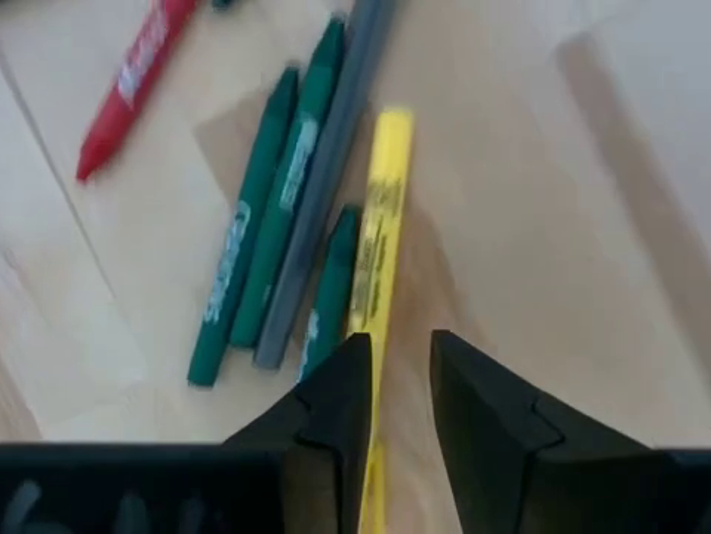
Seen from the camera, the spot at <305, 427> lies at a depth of 0.06 meters.
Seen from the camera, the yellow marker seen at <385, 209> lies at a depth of 0.12 meters.
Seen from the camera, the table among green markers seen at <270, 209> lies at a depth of 0.12 meters.
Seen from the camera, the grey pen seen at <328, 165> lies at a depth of 0.12 meters.
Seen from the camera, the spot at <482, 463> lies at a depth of 0.07 meters.
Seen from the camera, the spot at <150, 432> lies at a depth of 0.14 meters.
